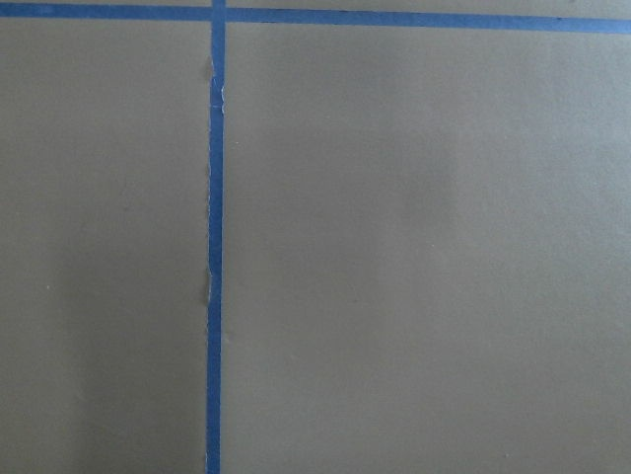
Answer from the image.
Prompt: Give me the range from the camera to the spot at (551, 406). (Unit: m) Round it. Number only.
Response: 0.34

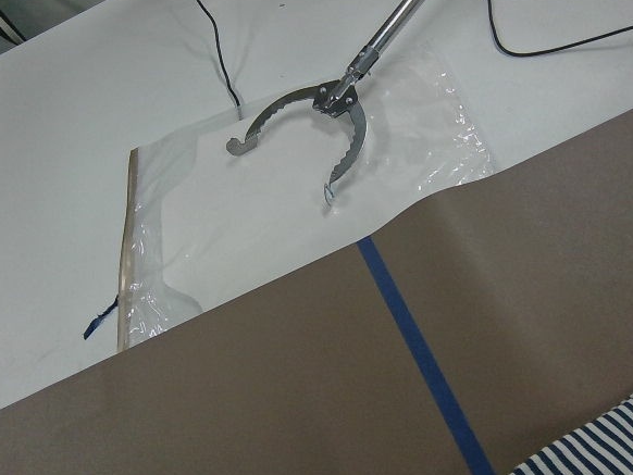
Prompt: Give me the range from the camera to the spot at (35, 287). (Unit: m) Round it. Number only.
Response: 0.54

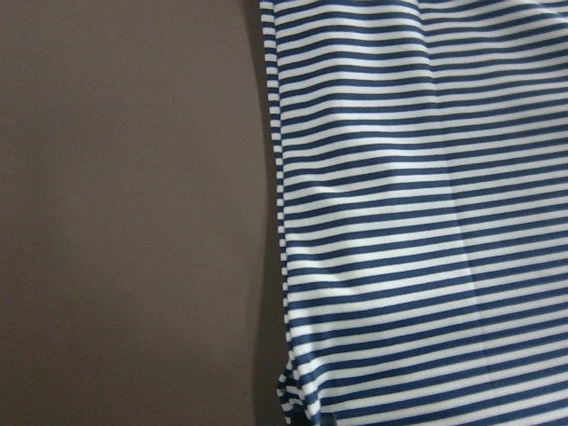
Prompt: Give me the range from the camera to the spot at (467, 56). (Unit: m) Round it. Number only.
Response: 0.22

